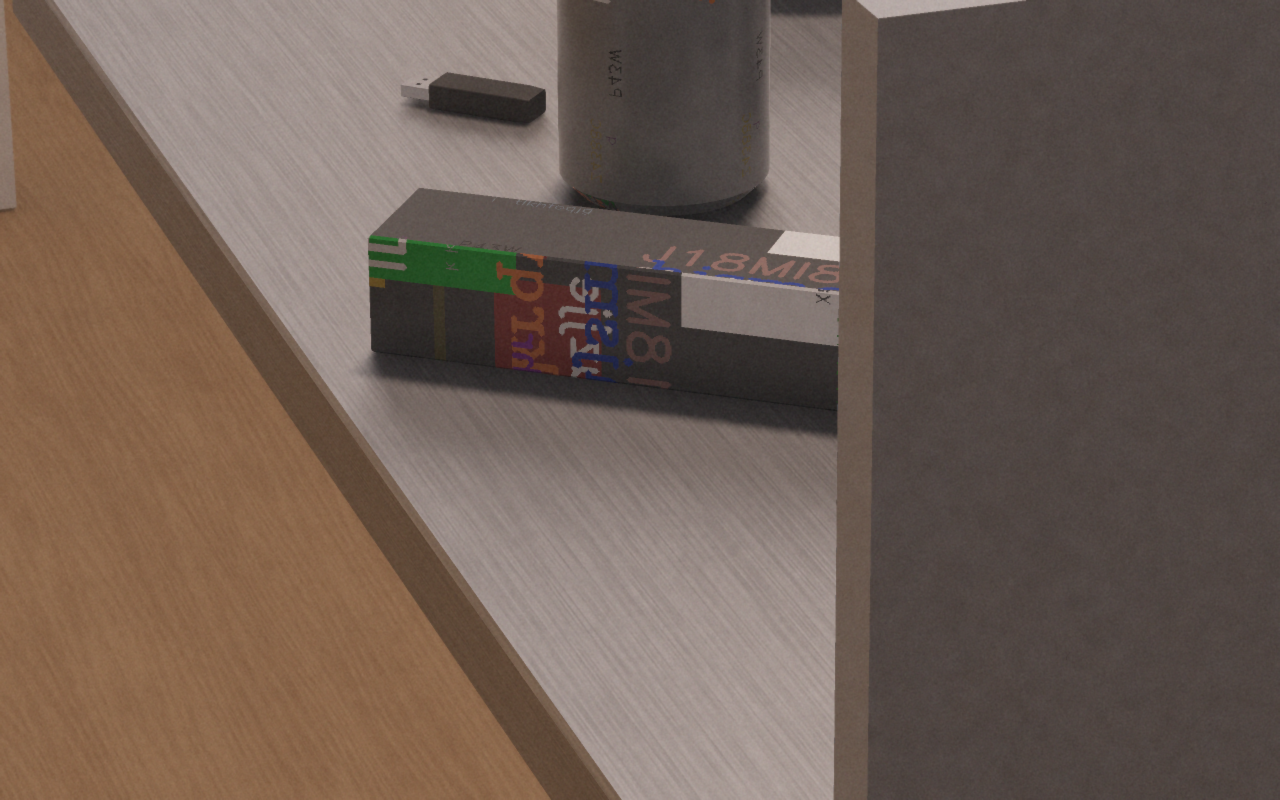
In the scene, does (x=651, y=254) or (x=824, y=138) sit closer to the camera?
(x=651, y=254)

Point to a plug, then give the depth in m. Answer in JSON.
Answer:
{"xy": [478, 96], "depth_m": 1.741}

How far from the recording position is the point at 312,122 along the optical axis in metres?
1.740

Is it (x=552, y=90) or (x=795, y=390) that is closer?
(x=795, y=390)

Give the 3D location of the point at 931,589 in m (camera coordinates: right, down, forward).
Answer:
(0.062, 0.040, 1.040)

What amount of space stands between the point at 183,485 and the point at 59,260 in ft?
1.374

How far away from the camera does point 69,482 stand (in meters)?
3.265

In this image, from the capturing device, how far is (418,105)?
1.756 metres

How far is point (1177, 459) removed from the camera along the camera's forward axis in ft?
3.438

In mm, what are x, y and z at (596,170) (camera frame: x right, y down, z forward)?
(-15, -78, 1651)

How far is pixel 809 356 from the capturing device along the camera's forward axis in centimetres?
150.1

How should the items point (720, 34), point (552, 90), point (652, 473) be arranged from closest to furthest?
point (652, 473) < point (720, 34) < point (552, 90)

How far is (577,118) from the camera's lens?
1651mm

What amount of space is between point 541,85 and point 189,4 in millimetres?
164

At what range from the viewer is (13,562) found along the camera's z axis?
3153 mm

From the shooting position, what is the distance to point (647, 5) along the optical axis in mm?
1619

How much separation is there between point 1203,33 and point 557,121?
74.5cm
